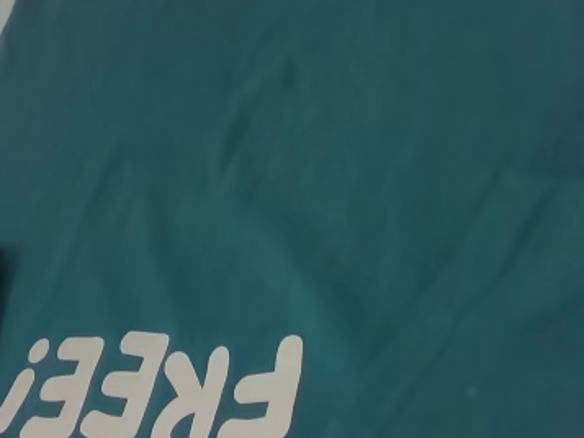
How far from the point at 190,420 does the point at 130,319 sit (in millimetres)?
76

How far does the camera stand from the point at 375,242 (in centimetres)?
40.3

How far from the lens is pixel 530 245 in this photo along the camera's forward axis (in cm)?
36.1

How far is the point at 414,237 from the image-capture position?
39.3 cm

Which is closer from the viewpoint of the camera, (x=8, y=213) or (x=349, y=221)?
(x=349, y=221)

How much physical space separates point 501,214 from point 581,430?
0.09 metres

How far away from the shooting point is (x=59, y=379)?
18.31 inches

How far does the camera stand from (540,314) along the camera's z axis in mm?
343

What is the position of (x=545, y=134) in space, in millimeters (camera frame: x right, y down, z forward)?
(97, -32, 387)

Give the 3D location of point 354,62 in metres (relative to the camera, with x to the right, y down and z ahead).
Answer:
(0.030, -0.075, 0.476)

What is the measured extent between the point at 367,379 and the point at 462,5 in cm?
18.7

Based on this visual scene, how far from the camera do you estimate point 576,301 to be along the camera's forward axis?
1.111ft

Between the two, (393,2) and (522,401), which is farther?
(393,2)

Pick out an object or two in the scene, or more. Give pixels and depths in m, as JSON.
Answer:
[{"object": "shirt", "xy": [388, 116], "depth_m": 0.442}]

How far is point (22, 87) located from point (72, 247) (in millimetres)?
181

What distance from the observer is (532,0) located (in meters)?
0.43

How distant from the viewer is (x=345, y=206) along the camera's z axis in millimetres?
424

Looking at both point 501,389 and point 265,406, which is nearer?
point 501,389
